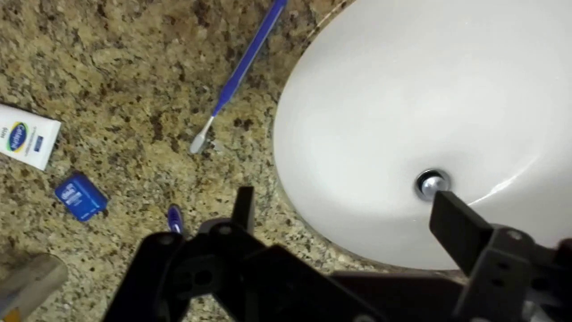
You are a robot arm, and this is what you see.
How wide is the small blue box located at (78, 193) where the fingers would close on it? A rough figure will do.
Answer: About 52 millimeters
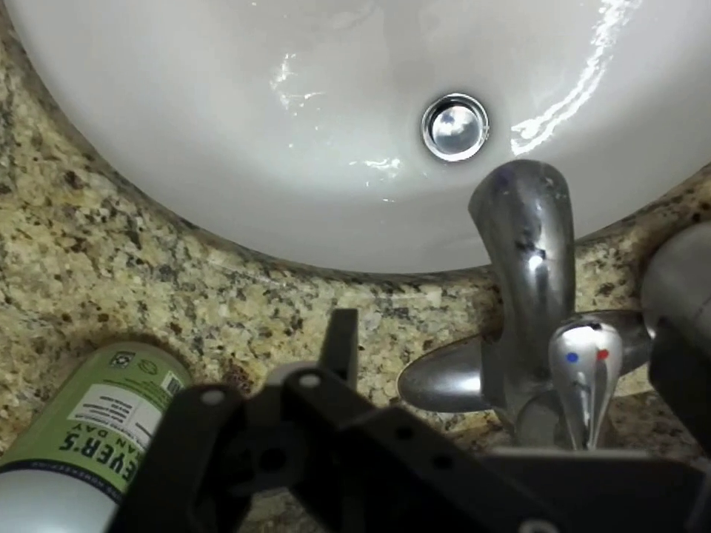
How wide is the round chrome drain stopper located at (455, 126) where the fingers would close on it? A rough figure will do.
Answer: About 37 millimeters
